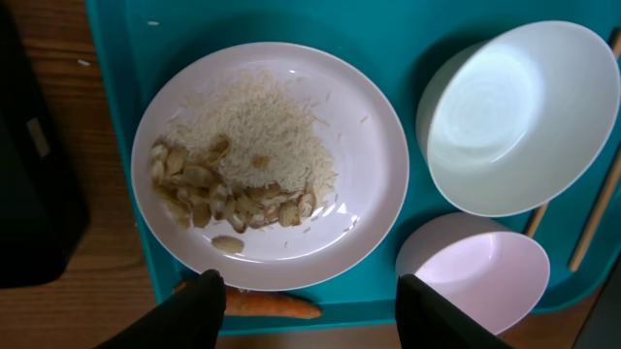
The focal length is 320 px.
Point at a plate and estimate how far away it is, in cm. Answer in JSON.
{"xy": [289, 258], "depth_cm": 26.4}
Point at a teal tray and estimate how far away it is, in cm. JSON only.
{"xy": [395, 37], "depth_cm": 20.3}
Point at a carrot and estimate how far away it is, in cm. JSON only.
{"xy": [250, 303], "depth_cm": 26.4}
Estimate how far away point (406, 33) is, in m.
0.203
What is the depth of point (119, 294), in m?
0.269
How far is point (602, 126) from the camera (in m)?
0.195
